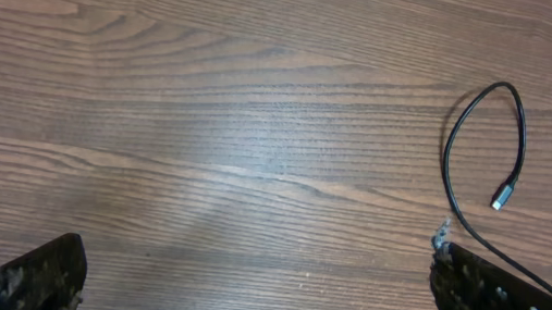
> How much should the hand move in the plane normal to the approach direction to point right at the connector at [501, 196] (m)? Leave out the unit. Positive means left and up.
(-0.243, -0.146)
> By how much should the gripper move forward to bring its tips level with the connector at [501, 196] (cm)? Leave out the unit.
22.3
